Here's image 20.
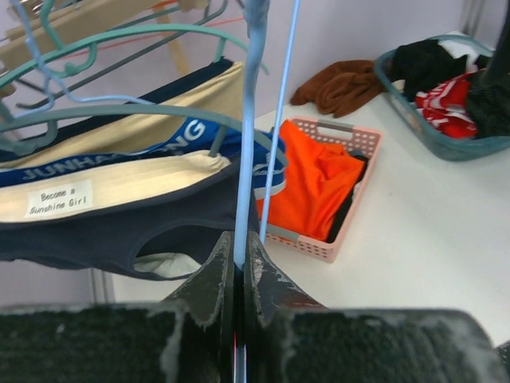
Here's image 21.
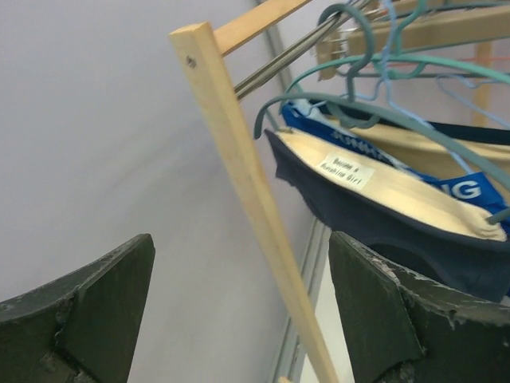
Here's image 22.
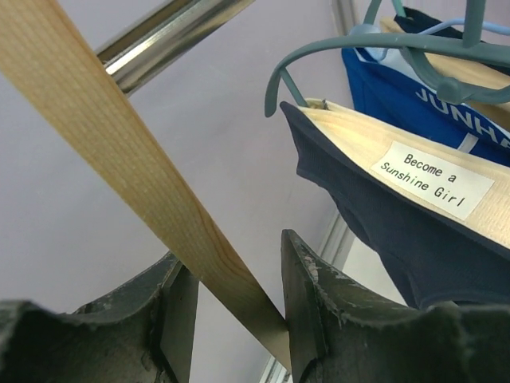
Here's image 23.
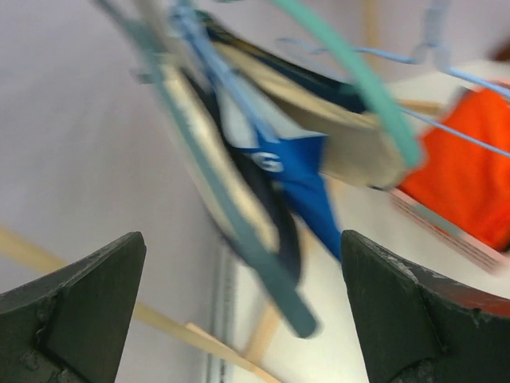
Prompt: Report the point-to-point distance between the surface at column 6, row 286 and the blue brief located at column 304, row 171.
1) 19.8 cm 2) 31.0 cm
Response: 2) 31.0 cm

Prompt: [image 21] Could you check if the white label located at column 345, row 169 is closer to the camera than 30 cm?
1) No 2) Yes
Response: 1) No

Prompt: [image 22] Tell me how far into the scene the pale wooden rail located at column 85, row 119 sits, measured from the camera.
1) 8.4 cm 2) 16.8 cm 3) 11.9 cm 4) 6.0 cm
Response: 4) 6.0 cm

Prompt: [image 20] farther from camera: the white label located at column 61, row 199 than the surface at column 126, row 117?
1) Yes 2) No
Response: 2) No

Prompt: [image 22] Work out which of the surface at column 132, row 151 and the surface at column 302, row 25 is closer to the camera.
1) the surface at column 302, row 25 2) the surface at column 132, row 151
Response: 2) the surface at column 132, row 151

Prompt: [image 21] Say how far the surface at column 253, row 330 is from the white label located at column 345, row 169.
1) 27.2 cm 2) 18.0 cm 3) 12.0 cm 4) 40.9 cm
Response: 4) 40.9 cm

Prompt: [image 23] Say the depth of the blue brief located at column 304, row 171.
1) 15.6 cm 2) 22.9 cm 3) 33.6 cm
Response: 2) 22.9 cm

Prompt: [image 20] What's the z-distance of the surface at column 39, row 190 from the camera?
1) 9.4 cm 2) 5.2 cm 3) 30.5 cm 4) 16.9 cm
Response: 3) 30.5 cm

